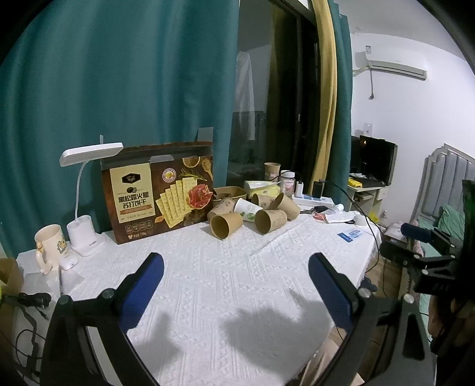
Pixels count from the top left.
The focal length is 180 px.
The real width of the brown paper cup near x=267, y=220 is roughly 6.2 centimetres.
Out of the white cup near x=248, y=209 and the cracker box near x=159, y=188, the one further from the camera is the white cup.
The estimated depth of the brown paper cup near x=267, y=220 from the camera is 53.2 centimetres.
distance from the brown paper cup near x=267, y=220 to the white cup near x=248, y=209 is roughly 7.9 centimetres
